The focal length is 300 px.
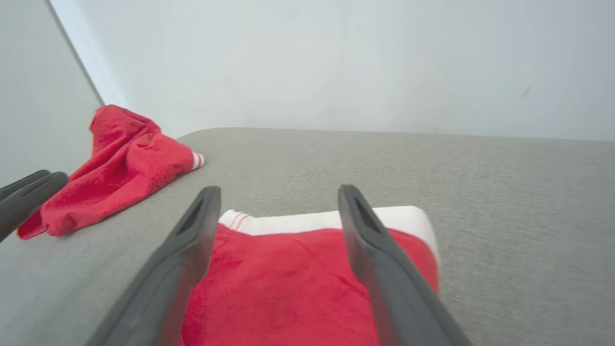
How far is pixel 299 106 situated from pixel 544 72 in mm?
407

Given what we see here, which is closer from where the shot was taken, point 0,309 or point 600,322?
point 600,322

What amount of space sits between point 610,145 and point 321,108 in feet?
1.406

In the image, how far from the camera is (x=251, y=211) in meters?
0.282

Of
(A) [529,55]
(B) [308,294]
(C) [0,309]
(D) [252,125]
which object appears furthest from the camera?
(D) [252,125]

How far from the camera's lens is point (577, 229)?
20.1 centimetres

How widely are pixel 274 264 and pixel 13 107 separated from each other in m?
1.018

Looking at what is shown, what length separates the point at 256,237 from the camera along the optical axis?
0.192 m

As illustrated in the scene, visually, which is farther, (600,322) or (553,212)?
(553,212)

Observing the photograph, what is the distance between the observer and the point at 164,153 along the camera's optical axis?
1.243 ft

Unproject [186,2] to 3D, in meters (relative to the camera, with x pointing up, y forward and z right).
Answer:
(0.388, 0.637, -0.274)

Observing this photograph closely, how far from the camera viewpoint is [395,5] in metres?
0.444

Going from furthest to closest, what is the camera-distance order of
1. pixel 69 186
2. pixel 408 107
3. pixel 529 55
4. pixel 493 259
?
pixel 408 107 → pixel 529 55 → pixel 69 186 → pixel 493 259

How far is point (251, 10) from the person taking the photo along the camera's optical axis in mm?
569

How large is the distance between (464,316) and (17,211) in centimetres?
29.6

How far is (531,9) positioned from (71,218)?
620 millimetres

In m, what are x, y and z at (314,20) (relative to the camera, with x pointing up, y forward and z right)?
(0.271, 0.518, 0.013)

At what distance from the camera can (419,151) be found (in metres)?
0.331

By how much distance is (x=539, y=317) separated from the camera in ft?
0.526

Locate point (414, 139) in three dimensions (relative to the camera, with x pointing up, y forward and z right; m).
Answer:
(0.040, 0.360, 0.127)

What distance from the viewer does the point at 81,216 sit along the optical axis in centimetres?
33.2

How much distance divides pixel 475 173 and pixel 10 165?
109.3 cm
